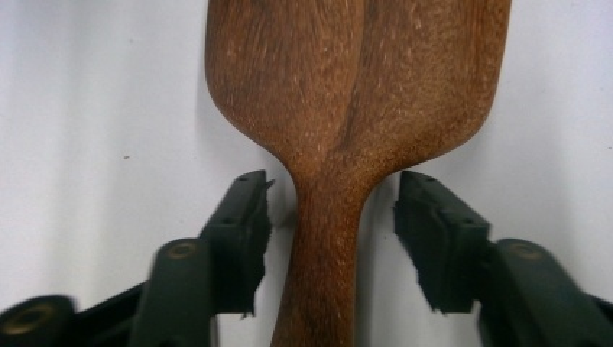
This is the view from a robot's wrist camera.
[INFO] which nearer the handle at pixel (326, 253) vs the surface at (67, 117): The handle at pixel (326, 253).
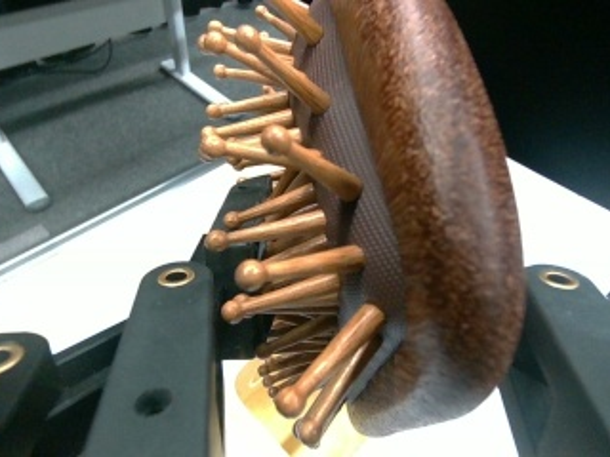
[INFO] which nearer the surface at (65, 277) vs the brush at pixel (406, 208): The brush at pixel (406, 208).
